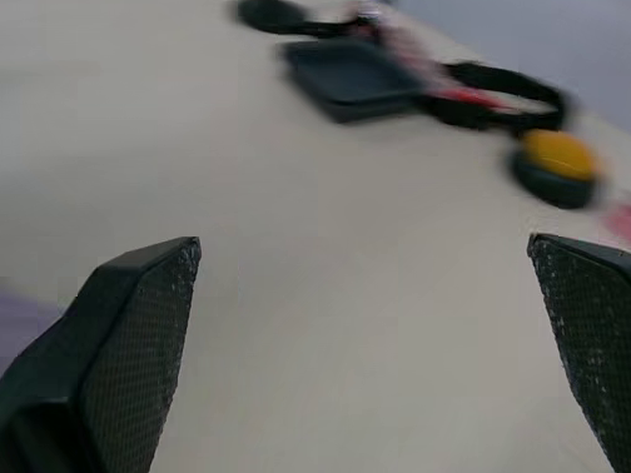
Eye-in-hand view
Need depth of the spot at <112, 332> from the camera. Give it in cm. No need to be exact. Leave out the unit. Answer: 6
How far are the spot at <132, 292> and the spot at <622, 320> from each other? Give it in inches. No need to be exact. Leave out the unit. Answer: 3
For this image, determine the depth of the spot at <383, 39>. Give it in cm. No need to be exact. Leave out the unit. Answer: 55
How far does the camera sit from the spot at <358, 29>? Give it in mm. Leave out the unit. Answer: 563
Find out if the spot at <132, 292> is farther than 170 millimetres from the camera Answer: no
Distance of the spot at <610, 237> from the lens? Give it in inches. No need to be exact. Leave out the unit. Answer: 15
